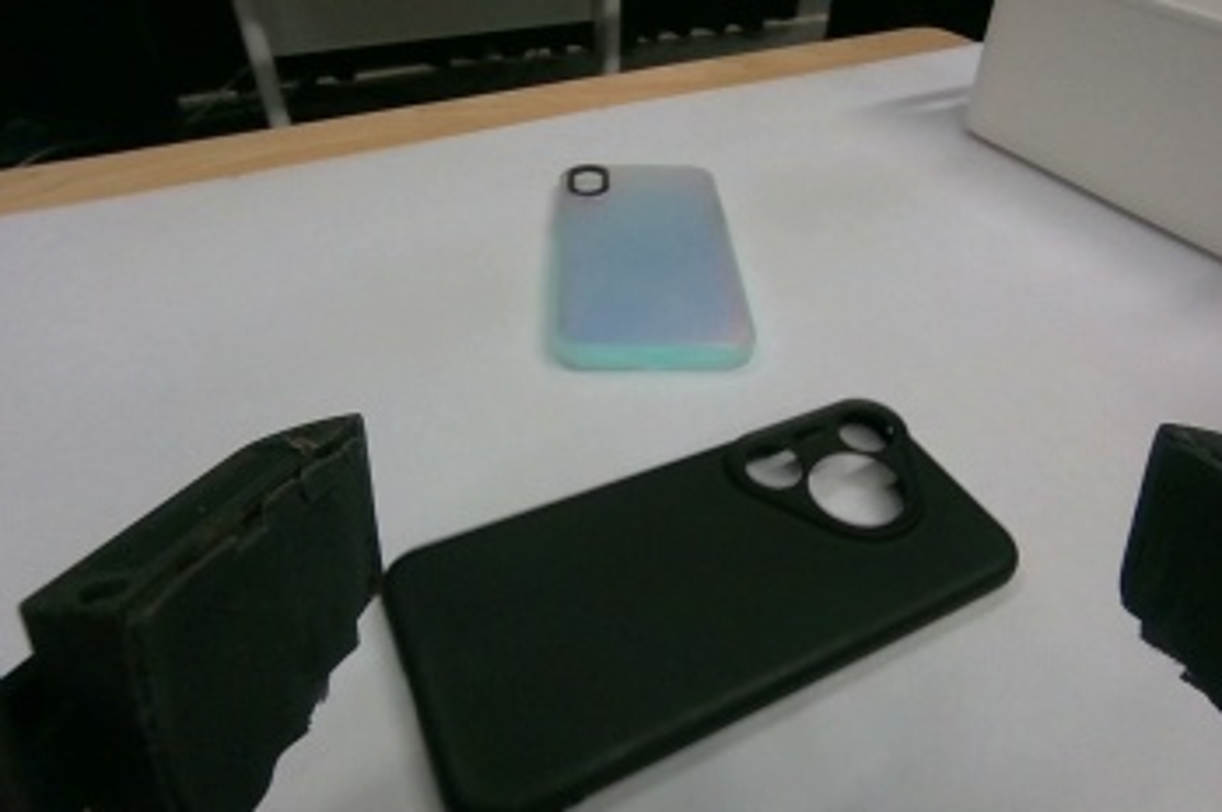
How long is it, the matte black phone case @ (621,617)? About 16.1 centimetres
